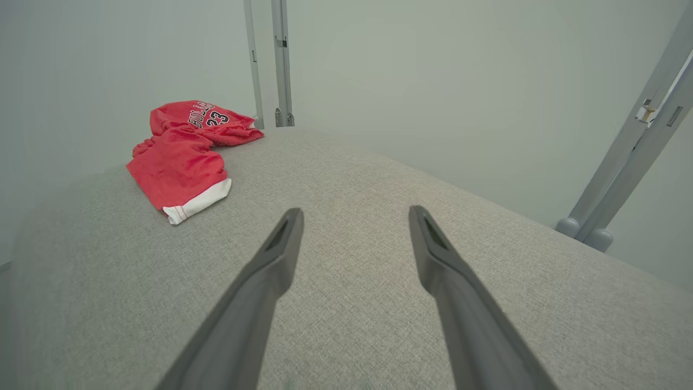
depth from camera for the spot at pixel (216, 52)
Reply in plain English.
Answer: It's roughly 78.8 cm from the lens.
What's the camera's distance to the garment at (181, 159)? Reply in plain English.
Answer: It's about 34.9 cm away.
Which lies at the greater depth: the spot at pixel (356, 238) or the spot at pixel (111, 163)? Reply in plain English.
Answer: The spot at pixel (111, 163), by depth.
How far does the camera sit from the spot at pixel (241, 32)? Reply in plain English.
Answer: Estimated at 82.0 cm.
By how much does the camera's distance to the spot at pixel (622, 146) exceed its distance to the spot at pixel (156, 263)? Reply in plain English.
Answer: 22.2 cm.
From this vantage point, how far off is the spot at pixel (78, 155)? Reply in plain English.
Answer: Somewhere near 63.0 cm.
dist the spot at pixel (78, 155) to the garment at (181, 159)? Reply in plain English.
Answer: Estimated: 52.4 cm.
